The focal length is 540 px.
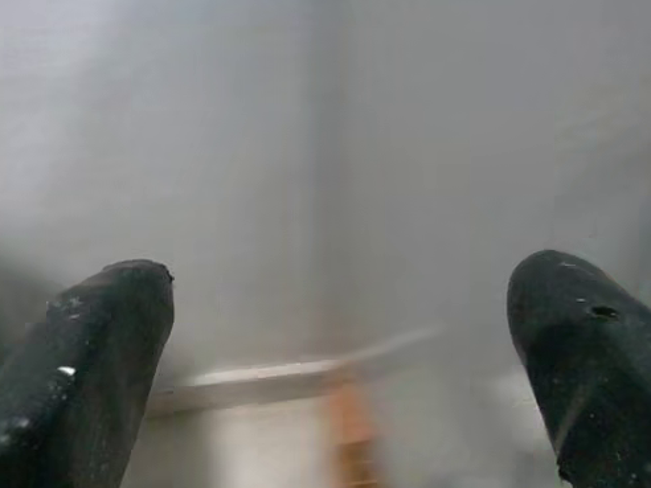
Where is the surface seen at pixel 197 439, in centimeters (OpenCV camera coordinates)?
(-21.9, 33.4, 89.3)

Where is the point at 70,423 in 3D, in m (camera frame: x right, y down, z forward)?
(-0.029, 0.021, 0.060)

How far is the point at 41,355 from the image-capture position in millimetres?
62

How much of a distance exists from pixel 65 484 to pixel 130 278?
0.034 metres

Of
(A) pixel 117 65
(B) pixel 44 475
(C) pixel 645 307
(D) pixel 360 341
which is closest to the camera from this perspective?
(B) pixel 44 475

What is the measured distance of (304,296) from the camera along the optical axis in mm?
811

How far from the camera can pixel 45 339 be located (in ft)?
0.212

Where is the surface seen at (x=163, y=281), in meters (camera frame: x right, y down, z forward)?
(-0.031, 0.007, 0.099)

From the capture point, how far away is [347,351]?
2.739 feet

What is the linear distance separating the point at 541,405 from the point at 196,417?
3.022ft

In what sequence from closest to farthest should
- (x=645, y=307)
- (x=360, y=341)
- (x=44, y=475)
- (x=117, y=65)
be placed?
(x=44, y=475), (x=645, y=307), (x=117, y=65), (x=360, y=341)

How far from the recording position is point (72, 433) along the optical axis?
0.060m

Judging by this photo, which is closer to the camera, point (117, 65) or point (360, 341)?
point (117, 65)

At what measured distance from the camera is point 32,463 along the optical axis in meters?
0.054

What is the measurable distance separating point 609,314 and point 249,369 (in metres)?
0.848

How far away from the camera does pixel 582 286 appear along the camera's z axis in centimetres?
8.4

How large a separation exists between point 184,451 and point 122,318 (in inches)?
35.31

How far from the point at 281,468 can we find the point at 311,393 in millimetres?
136

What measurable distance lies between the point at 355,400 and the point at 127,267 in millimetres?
713

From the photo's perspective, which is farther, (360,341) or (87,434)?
(360,341)

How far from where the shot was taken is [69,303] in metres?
0.072

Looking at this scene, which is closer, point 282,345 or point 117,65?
point 117,65

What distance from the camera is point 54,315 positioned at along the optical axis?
0.070 m
